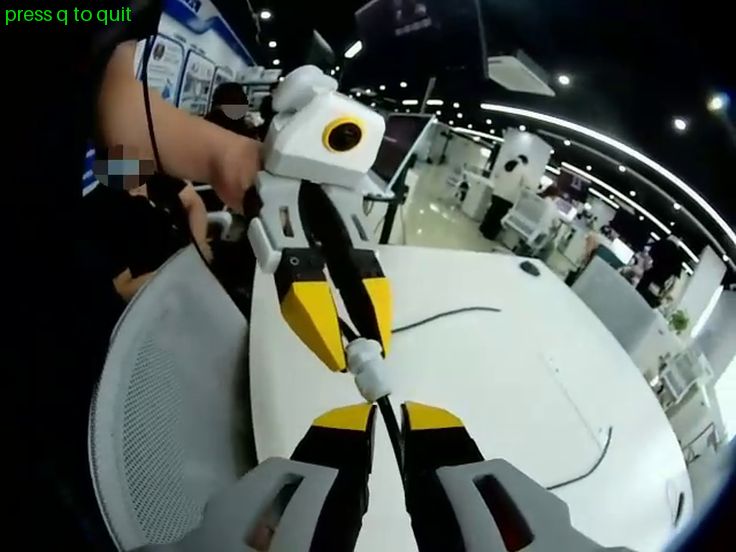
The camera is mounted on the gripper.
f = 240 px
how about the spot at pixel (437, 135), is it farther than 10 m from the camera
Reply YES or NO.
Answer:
NO
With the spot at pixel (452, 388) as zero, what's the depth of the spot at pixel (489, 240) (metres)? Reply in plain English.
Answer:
From the viewpoint, the spot at pixel (489, 240) is farther than the spot at pixel (452, 388) by approximately 2.880 m.
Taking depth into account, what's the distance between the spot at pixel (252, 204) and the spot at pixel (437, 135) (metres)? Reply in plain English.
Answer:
Measured point to point, the spot at pixel (252, 204) and the spot at pixel (437, 135) are 6.036 m apart.
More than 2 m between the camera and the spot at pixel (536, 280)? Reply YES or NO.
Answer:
NO
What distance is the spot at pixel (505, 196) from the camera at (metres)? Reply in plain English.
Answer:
The spot at pixel (505, 196) lies at roughly 2.734 m from the camera.
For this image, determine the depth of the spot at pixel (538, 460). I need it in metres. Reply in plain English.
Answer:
In this image, the depth of the spot at pixel (538, 460) is roughly 0.251 m.
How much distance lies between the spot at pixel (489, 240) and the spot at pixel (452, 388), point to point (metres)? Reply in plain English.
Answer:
From the spot at pixel (489, 240) to the spot at pixel (452, 388) it is 3.342 m.
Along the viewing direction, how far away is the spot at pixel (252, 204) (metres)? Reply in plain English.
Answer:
Measured from the camera, the spot at pixel (252, 204) is 0.141 m away.
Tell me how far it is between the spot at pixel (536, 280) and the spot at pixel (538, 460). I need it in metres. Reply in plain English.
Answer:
Between the spot at pixel (536, 280) and the spot at pixel (538, 460), the distance is 0.730 m.
